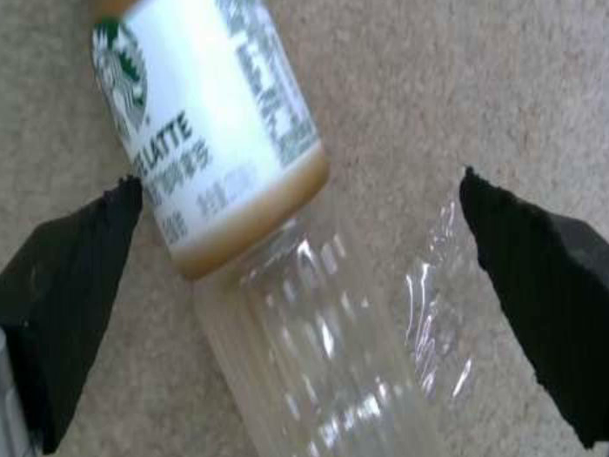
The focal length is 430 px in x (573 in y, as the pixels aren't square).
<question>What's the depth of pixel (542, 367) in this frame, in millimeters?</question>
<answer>Pixel (542, 367) sits about 106 mm away.</answer>
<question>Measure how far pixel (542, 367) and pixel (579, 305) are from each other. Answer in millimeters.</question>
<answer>About 17 mm, straight-line.</answer>
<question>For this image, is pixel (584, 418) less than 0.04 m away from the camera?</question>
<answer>No.</answer>
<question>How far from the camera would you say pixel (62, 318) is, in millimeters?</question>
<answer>Around 84 mm.</answer>
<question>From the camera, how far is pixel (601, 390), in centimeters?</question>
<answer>It's about 9.0 cm away.</answer>
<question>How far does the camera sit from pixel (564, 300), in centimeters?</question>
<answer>That's 9.9 cm.</answer>
